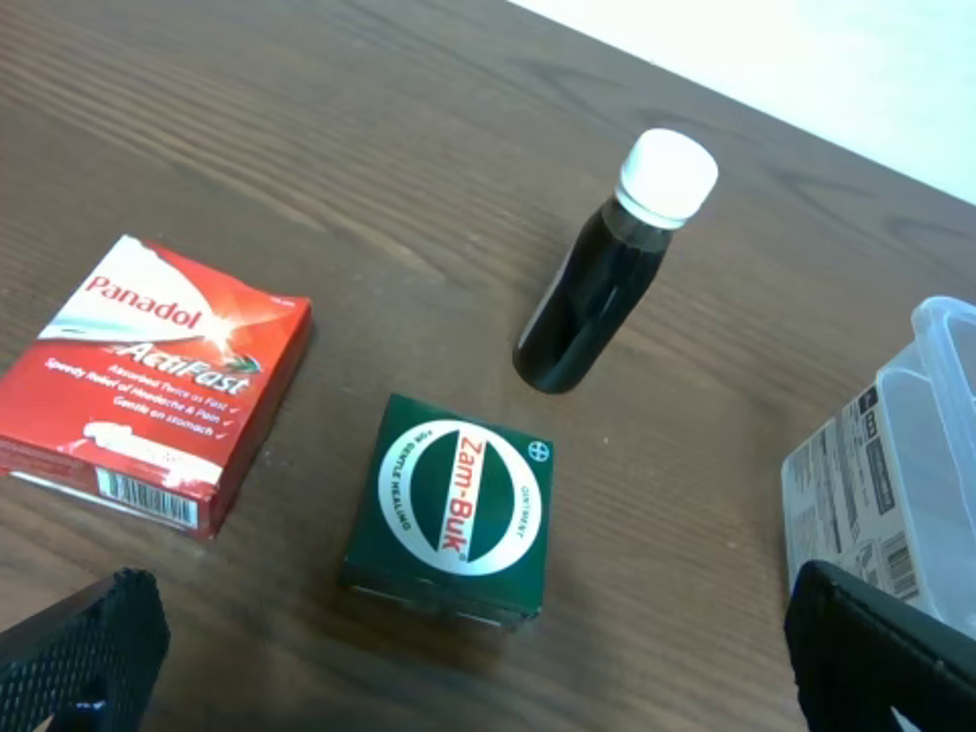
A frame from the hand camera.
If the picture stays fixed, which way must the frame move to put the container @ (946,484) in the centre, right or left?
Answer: right
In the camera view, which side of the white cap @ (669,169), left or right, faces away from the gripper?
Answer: right
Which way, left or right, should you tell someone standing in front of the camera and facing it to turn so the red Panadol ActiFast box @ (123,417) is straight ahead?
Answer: right
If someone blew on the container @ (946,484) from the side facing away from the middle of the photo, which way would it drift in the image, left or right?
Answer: left
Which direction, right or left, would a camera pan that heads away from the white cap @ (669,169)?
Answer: left
